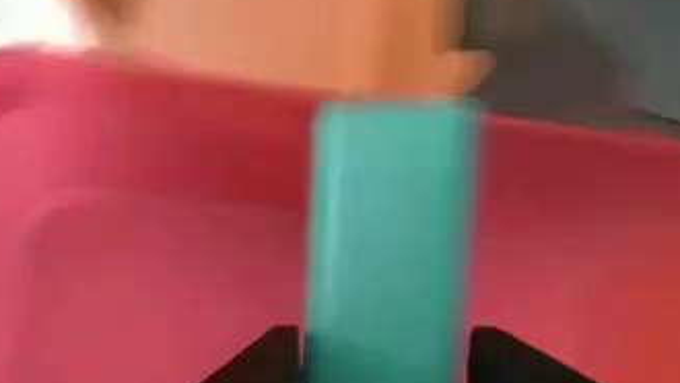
(1) How far from the point at <231, 180> is the teal block located at <386, 344> in cm?
Solution: about 9.5 centimetres
(2) What depth would a depth sensor at the camera report for the point at <231, 180> in cm?
Solution: about 18.0 centimetres
(3) Taking 5 centimetres as the threshold, is the teal block located at <386, 344> beyond it from the camera? (Y/N)
Solution: Y
(4) Which is the closer of the two, the red tray located at <11, 283> or the point at <460, 237>?
Solution: the point at <460, 237>
